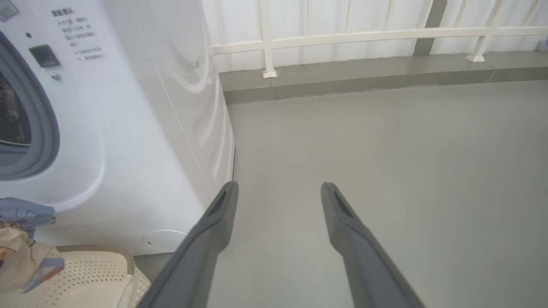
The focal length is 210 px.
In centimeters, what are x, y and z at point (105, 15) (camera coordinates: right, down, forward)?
(-14.6, -12.3, 17.7)

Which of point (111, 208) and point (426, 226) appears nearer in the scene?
point (111, 208)

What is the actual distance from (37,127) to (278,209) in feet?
1.538

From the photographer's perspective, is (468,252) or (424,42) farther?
(424,42)

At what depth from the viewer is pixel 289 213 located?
53.2 cm

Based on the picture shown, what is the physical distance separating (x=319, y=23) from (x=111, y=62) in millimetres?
937

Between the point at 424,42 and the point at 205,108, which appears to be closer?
the point at 205,108

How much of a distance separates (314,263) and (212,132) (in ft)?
1.166

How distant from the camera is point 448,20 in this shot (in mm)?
923

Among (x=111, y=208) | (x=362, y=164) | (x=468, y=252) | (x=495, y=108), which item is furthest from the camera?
(x=495, y=108)

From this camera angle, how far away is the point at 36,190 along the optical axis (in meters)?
0.333

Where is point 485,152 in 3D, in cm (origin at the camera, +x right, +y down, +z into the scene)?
(66.6, -0.2, 61.3)

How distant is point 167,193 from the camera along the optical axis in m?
0.332

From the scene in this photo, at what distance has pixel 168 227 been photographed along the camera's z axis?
39.5 centimetres

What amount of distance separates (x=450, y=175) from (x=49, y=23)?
2.706 feet

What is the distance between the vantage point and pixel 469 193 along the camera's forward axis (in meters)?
0.518

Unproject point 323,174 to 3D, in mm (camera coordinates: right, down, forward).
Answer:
(154, 63, 616)

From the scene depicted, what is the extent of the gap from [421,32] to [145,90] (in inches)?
46.53

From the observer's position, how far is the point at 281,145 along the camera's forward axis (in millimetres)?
730

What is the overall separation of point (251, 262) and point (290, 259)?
87 millimetres

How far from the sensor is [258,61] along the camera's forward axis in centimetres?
100.5

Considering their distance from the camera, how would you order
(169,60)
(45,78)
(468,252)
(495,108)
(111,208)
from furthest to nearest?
(495,108) > (468,252) > (111,208) > (169,60) > (45,78)

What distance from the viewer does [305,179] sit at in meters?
0.611
